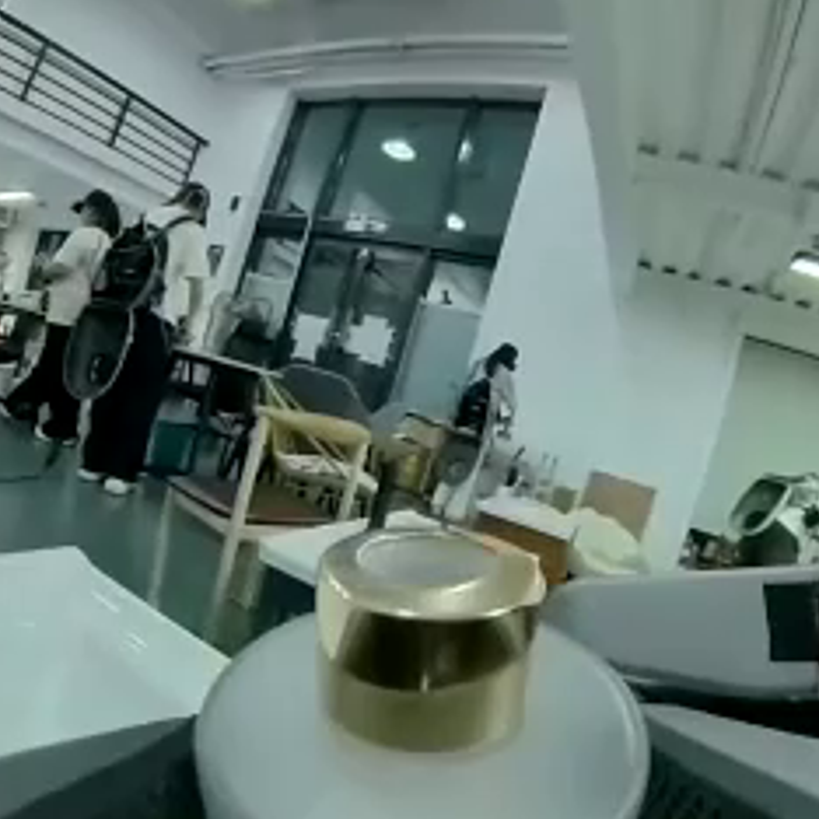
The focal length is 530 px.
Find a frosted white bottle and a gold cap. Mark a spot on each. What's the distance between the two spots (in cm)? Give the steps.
Frosted white bottle: at (421, 775), depth ≈ 5.8 cm
Gold cap: at (421, 614), depth ≈ 5.6 cm
Offset across the image ≈ 2.1 cm
Depth offset = 5.8 − 5.6 = 0.2 cm
Distance = √(offset across the image² + depth offset²) = √(2.1² + 0.2²) = 2.1 cm
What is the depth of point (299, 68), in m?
5.429
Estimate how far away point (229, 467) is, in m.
3.153
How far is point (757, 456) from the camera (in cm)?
410.7
